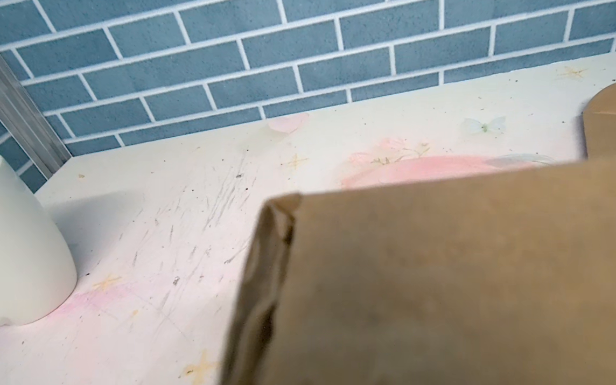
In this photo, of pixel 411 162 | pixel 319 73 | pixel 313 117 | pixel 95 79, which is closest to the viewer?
pixel 411 162

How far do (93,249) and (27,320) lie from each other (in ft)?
0.258

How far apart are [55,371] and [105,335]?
34 mm

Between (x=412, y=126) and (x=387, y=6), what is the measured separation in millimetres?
154

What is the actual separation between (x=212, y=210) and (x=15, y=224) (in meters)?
0.141

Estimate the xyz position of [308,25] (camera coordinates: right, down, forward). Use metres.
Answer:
(0.003, -0.190, 0.466)

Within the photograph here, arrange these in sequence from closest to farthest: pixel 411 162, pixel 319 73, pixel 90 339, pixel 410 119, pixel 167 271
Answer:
pixel 90 339 → pixel 167 271 → pixel 411 162 → pixel 410 119 → pixel 319 73

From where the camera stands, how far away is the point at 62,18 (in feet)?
1.607

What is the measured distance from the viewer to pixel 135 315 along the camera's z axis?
0.275m

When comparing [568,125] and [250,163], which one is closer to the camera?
[568,125]

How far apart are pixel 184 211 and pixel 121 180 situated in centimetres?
13.4

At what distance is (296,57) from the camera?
489 mm

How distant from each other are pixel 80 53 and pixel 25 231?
31.6 cm

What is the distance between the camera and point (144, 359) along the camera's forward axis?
0.242m

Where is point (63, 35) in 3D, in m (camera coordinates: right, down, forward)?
(-0.300, -0.180, 0.502)

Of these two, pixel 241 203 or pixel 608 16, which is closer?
pixel 241 203

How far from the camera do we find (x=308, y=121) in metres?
0.457

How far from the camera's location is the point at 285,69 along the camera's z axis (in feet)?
1.638

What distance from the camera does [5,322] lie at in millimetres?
287

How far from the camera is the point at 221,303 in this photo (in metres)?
0.262

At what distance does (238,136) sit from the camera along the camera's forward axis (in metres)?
0.472

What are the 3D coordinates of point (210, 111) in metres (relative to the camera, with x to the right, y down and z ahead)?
(-0.136, -0.104, 0.543)
